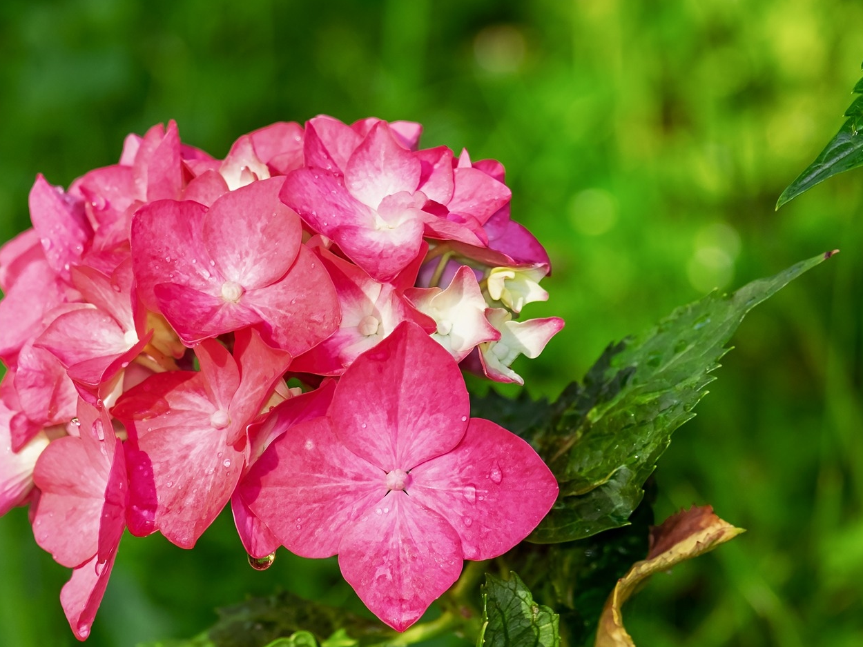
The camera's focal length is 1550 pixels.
- How wide must the gripper open to fit around the magenta pink flower at 400,479 in m? Round it. Digits only.
= 0.05
- Give me the range from the camera to the magenta pink flower at 400,479. Give it in m. Round it. Digits only.
= 0.26
- How far from the camera would you say the brown dried leaf at 659,559 is in m? Round it. Digits only.
= 0.27
